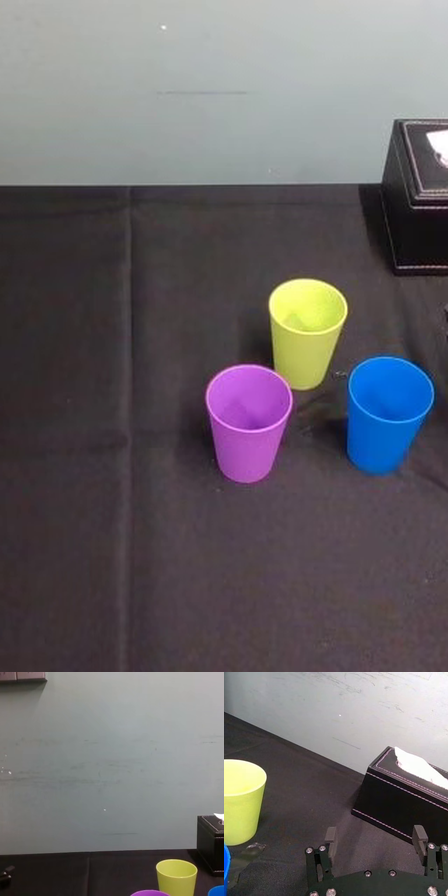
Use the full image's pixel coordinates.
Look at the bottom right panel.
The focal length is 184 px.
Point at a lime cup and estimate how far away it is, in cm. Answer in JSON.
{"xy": [235, 800], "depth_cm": 16.8}
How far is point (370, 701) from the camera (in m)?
0.609
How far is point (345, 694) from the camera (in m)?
0.627
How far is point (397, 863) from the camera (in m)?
0.260
